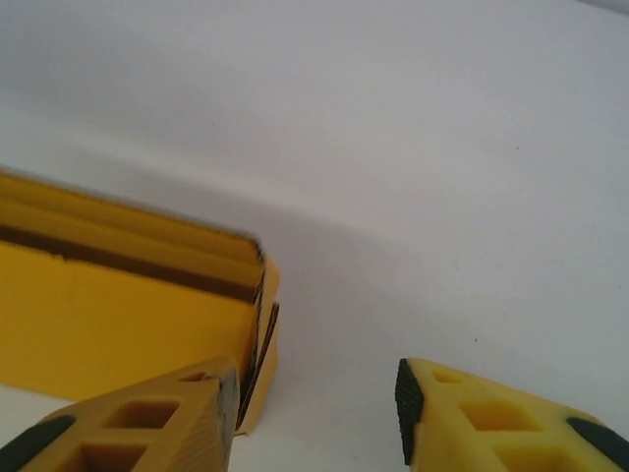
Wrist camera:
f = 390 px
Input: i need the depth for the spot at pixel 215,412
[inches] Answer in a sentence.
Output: The spot at pixel 215,412 appears at a camera distance of 3.1 inches.
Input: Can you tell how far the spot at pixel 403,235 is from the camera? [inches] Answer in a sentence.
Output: Relative to the camera, the spot at pixel 403,235 sits at a depth of 10.6 inches.
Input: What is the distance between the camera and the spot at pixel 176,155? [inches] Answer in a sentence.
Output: The spot at pixel 176,155 lies at roughly 10.9 inches from the camera.
